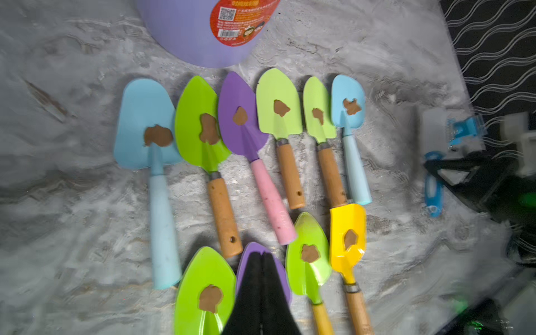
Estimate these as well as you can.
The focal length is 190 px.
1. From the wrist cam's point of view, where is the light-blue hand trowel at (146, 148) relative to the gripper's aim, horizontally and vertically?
I'd say 5.3 in left and 0.1 in up.
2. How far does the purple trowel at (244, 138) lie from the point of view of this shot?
That's 9.9 in.
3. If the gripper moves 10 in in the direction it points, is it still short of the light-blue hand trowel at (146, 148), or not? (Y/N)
N
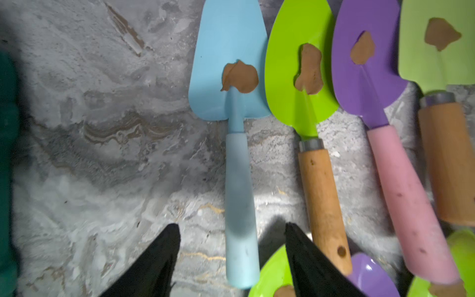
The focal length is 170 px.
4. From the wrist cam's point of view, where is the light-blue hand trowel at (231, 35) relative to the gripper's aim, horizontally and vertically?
I'd say 0.1 in left and 3.9 in up.
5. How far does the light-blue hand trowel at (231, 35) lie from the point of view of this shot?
That's 5.0 in.
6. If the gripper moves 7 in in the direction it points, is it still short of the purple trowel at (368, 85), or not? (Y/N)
N
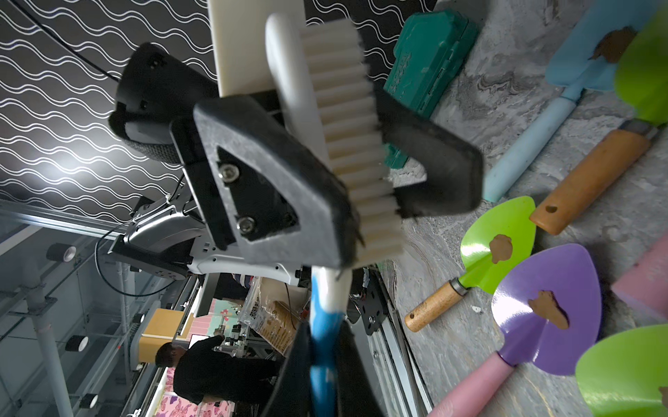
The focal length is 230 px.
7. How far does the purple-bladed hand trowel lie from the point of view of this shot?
That's 7.7 in.
